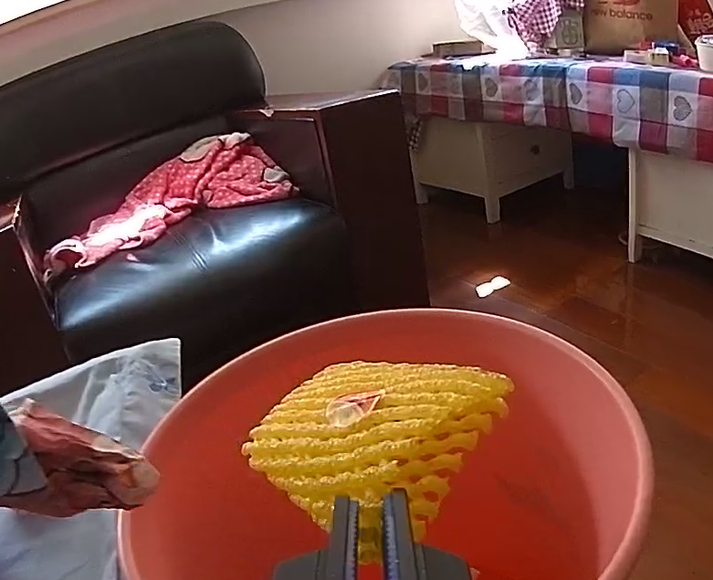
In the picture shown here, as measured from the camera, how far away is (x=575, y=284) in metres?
1.353

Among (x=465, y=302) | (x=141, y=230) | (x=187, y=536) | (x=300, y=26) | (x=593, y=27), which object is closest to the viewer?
(x=187, y=536)

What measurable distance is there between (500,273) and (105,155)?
1.058 m

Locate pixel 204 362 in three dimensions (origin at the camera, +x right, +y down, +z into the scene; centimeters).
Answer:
(-27.1, 12.5, 97.7)

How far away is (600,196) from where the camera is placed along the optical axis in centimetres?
184.9

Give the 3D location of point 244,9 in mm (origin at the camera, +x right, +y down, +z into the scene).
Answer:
(-332, -845, 1510)

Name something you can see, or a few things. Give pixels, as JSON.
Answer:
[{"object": "yellow foam net", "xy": [379, 435]}, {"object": "crumpled colourful wrapper", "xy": [18, 462]}, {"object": "pink bucket", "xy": [625, 485]}]

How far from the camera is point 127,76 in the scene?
1276mm

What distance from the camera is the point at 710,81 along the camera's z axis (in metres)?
0.968

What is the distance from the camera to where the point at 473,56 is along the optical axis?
1726 mm

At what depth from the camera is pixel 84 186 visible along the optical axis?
1217 mm

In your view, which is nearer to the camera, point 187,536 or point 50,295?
point 187,536

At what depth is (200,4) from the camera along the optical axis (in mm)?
1417

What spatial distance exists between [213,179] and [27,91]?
56.7 cm

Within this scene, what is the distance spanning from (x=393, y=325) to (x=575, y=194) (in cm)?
181.5

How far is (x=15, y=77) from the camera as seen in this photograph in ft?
3.966

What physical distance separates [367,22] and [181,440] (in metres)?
1.795

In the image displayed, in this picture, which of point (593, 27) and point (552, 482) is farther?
point (593, 27)
